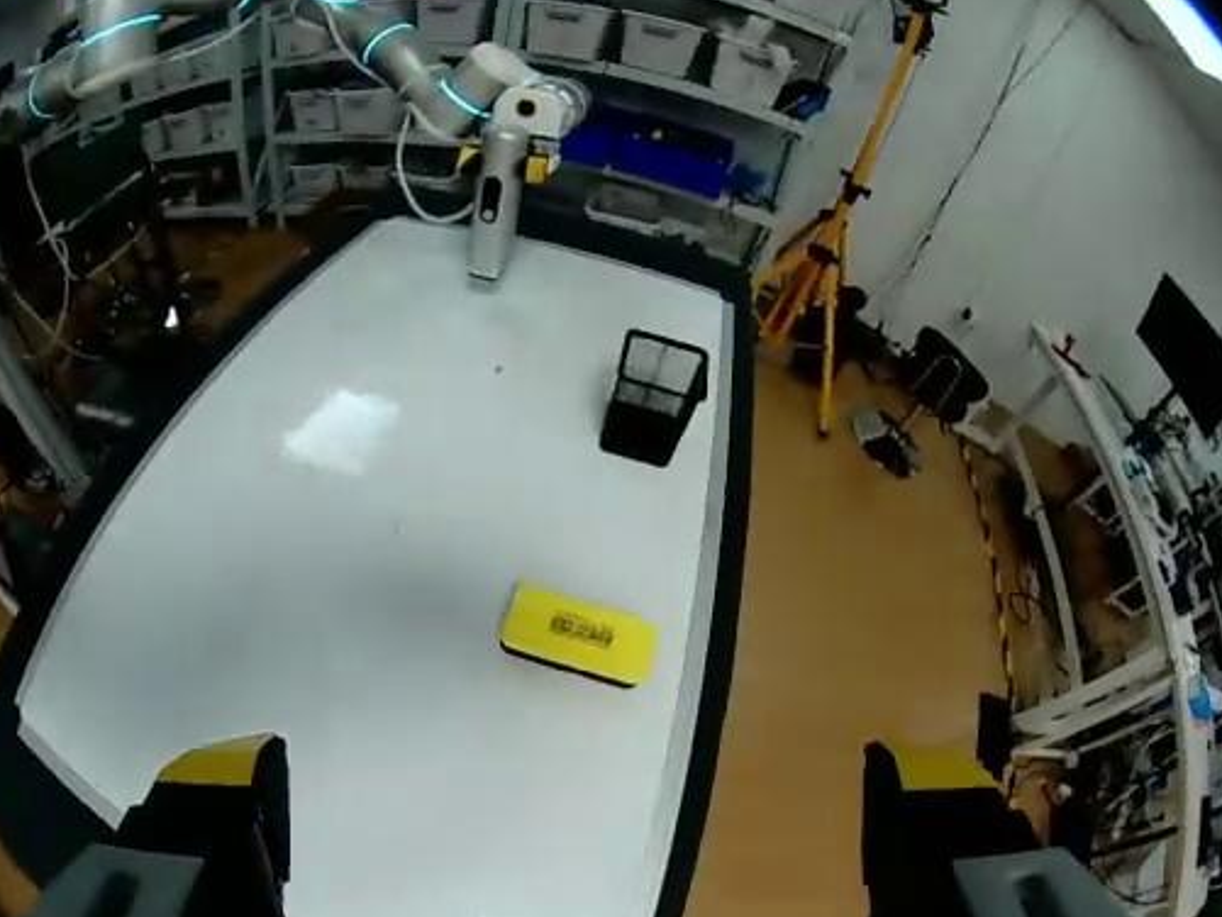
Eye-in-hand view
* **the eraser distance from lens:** 37 centimeters
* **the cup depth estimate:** 42 centimeters
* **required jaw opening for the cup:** 7 centimeters
